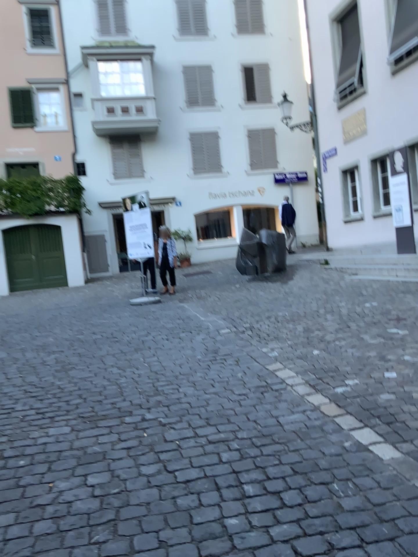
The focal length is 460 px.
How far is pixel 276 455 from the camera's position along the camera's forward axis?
255 cm

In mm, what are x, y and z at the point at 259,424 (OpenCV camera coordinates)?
(327, 974, 2963)

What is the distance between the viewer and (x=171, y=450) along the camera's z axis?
270cm

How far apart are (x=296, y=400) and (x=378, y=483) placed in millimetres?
1101

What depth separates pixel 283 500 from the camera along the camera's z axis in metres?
2.14

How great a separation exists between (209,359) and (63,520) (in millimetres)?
2527

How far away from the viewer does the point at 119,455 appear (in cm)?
270

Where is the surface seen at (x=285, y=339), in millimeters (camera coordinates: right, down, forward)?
(817, 710, 4895)

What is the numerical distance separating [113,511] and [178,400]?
4.51 feet

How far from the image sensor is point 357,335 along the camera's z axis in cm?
466

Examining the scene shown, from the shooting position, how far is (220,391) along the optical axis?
143 inches

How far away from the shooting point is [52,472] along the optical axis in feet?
8.40

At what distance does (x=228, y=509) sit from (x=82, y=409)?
1.71m

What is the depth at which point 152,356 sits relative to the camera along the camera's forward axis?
188 inches

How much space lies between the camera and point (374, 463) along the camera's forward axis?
2.38m

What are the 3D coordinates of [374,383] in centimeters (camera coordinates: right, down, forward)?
(123, 82, 343)

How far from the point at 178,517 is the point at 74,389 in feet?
6.99
